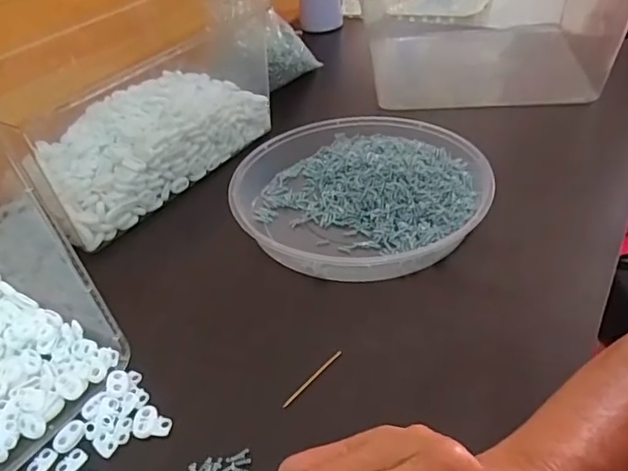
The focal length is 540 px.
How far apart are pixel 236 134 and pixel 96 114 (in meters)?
0.154

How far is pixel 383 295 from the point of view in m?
0.433

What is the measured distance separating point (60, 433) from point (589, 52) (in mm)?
860

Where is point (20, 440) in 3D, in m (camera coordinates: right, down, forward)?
(-0.191, 0.133, 0.349)

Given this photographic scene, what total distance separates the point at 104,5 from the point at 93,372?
0.489 metres

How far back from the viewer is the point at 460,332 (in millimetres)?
415

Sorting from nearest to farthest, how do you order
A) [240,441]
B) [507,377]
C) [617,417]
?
[617,417]
[240,441]
[507,377]

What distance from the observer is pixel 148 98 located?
1.925ft

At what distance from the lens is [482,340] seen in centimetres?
40.8

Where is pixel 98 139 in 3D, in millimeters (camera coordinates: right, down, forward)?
(-223, -99, 559)

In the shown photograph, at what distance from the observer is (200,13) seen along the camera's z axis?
731 millimetres

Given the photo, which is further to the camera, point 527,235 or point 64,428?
point 527,235

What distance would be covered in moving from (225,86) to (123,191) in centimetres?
20.6

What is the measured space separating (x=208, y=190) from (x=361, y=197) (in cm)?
17.9

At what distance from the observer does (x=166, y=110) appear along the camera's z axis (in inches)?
22.10

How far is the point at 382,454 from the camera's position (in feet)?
0.702

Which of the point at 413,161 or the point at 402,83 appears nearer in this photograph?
the point at 413,161

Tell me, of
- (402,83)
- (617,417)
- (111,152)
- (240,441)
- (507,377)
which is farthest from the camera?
(402,83)

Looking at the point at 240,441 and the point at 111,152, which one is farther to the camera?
the point at 111,152

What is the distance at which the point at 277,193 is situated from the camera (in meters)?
0.548

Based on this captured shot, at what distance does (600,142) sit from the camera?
2.140 feet

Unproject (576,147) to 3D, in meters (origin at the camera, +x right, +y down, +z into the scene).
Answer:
(0.314, -0.106, 0.656)

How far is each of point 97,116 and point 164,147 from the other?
0.114 metres
